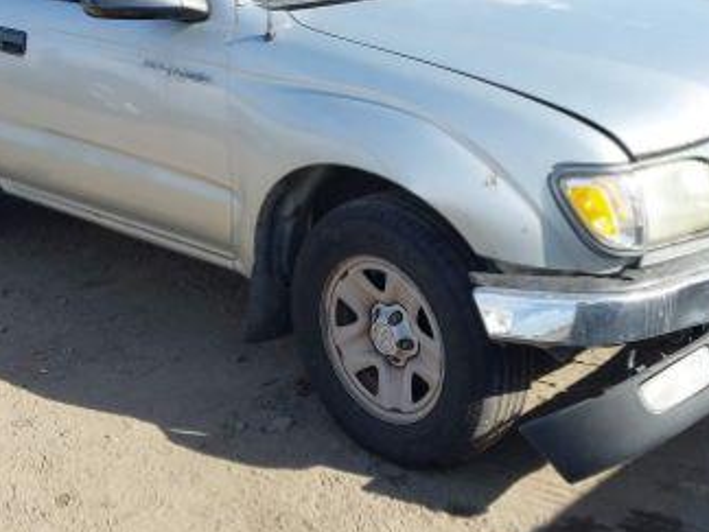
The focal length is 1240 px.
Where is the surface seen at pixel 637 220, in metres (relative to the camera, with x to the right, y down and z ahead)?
(0.71, -0.12, 3.11)

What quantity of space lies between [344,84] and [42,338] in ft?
6.35

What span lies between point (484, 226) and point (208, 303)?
6.96 feet

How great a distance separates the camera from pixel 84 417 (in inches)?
165

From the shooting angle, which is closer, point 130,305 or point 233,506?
point 233,506

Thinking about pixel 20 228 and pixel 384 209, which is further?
pixel 20 228

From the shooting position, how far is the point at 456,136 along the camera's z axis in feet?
10.7

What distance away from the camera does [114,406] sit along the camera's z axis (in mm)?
4265

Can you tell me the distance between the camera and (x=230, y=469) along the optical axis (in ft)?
12.6

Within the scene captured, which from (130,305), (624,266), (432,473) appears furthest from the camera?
(130,305)

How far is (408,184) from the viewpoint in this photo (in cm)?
331

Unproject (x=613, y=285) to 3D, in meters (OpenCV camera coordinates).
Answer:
(0.66, 0.05, 3.15)

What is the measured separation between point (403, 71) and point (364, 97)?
134 millimetres

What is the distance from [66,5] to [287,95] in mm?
1178

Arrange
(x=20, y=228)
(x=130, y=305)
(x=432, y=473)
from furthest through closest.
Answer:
(x=20, y=228) → (x=130, y=305) → (x=432, y=473)

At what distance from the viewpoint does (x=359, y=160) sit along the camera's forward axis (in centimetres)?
345

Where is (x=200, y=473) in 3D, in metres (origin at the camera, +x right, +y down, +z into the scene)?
(-0.47, 0.63, 3.83)

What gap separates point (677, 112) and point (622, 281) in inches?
18.6

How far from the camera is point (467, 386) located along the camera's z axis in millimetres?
3393

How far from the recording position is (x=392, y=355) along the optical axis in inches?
143

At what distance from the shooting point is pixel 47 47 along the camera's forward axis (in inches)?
174

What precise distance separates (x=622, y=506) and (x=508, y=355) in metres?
0.56
